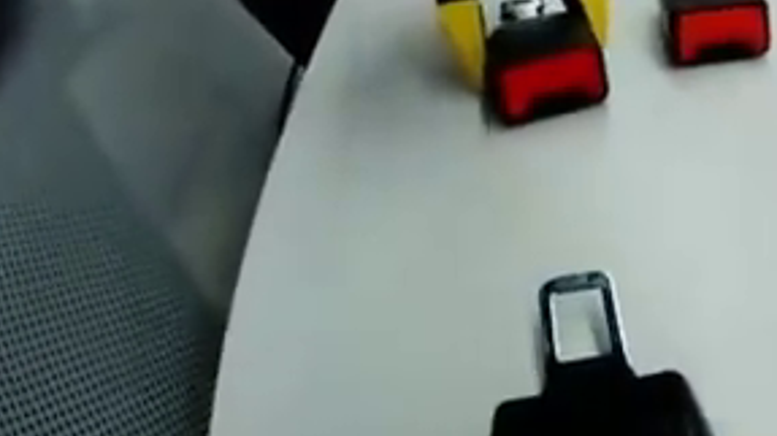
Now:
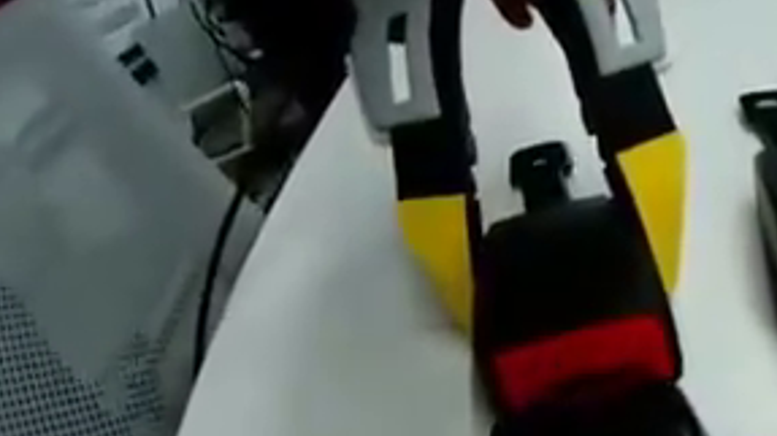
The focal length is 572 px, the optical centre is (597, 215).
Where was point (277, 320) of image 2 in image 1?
[334, 108]
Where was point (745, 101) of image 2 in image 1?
out of view
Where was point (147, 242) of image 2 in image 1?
[224, 72]
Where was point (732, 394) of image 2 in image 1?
[639, 93]
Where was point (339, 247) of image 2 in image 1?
[373, 66]
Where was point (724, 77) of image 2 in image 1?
out of view
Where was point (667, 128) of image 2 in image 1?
out of view
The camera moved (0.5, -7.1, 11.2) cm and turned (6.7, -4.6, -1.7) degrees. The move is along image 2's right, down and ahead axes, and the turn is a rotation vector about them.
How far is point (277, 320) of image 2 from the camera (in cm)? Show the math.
In image 1: (334, 108)
Lens distortion: too large to triangulate
Estimated depth: about 20.1 cm
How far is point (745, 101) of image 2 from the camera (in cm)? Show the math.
In image 1: out of view, so can't triangulate
Estimated depth: about 26.8 cm
